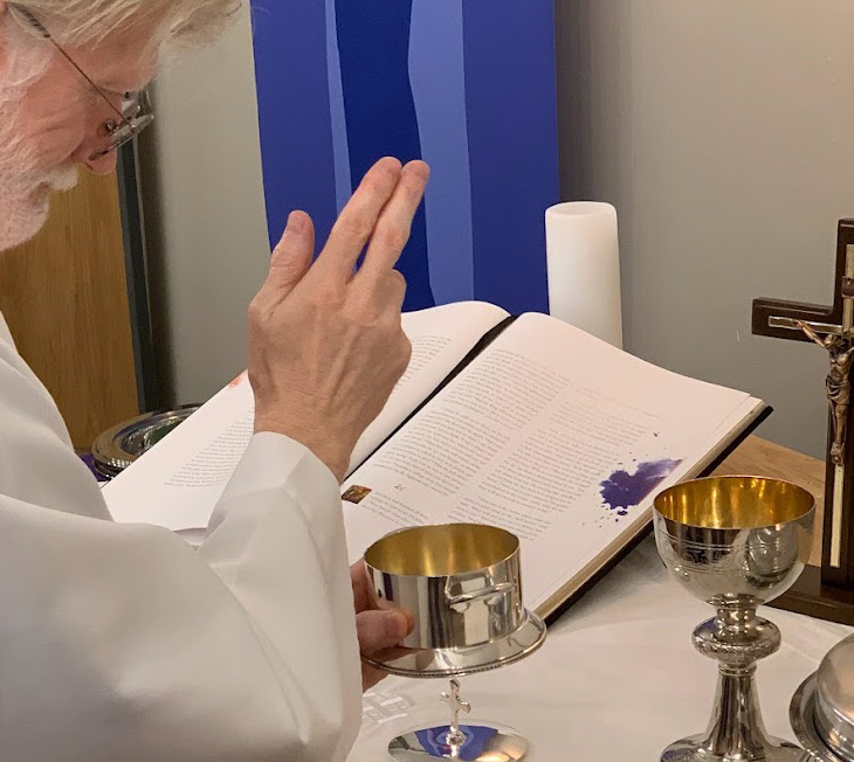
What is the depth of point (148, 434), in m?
1.400
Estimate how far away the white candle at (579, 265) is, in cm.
124.0
